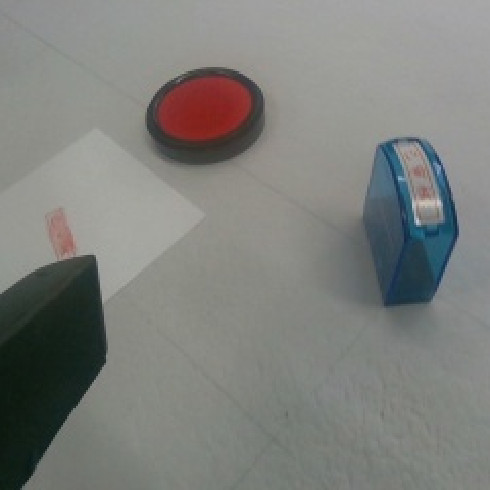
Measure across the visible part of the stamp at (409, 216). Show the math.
True span ≈ 6.9 cm
Edges: (391, 139), (430, 300)
Span in pixels = √((430 − 391)² + (300 − 139)²) = 166 px
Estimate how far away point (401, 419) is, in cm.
17.0
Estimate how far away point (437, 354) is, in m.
0.18
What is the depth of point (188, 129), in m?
0.25
